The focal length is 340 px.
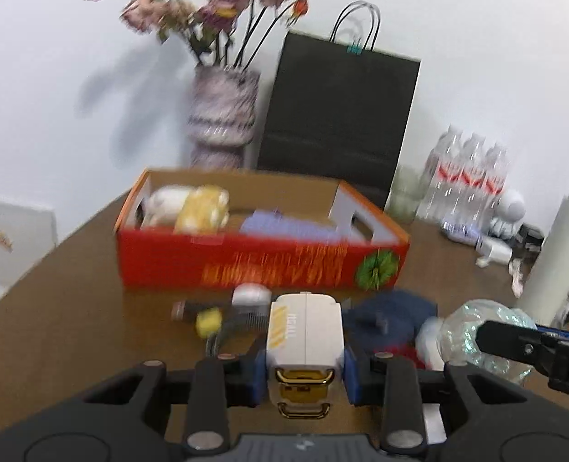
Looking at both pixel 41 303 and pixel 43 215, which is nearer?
pixel 41 303

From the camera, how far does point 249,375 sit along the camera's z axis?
0.094 metres

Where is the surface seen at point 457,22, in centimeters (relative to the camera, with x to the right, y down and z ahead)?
(35.1, -45.0, 55.1)

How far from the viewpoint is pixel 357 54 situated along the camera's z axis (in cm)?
53.2

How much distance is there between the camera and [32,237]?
2.656ft

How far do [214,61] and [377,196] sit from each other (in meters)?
0.380

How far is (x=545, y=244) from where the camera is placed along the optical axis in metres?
0.333

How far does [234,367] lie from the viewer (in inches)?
3.77

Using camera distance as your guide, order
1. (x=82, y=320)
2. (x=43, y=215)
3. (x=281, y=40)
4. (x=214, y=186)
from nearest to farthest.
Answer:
(x=82, y=320)
(x=214, y=186)
(x=281, y=40)
(x=43, y=215)

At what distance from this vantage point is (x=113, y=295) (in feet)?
1.011

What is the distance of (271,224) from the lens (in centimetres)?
49.2

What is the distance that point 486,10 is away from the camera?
52.8cm

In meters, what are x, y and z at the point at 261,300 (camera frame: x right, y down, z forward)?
(-0.023, 0.068, 0.330)

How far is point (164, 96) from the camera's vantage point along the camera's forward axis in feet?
2.183

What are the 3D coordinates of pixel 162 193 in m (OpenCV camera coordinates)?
(-0.167, -0.052, 0.442)

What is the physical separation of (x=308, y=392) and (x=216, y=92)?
0.532 metres

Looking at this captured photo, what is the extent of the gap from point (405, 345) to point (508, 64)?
2.251 ft

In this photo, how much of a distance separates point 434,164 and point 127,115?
2.227 feet

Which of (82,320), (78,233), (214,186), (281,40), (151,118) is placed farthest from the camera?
(151,118)

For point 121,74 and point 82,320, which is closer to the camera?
point 82,320

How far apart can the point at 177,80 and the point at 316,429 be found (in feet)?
2.252

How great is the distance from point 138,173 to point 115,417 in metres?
0.758
